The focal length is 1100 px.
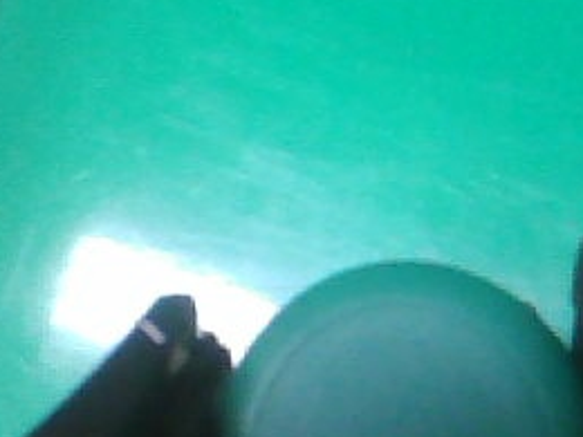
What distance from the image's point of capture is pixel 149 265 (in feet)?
0.67

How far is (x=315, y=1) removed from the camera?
0.21 meters

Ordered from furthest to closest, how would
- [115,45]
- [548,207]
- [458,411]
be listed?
[115,45], [548,207], [458,411]

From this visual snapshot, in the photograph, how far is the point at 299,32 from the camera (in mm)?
208

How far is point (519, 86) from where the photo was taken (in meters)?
0.20

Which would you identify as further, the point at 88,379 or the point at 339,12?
the point at 339,12

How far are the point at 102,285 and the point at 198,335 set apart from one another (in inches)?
4.08

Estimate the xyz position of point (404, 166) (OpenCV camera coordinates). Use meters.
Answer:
(0.020, -0.009, 0.198)

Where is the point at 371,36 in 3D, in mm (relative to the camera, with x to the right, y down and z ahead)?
(15, -34, 205)

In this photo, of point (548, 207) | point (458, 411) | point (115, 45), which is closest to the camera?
point (458, 411)

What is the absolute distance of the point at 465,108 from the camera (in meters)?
0.20

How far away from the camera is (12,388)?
202mm

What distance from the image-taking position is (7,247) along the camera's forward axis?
20.8cm

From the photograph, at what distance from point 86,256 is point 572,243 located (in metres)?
0.09

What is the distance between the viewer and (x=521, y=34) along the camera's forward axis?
7.81 inches

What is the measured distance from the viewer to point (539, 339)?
0.10m

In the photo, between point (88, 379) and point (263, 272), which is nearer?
point (88, 379)

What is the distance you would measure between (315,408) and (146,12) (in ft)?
0.44

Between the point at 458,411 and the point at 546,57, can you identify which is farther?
the point at 546,57

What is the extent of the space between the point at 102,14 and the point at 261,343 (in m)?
0.13

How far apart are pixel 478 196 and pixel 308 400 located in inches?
4.07

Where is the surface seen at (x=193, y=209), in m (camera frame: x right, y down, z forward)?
(-0.018, -0.002, 0.204)

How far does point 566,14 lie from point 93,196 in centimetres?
9.3
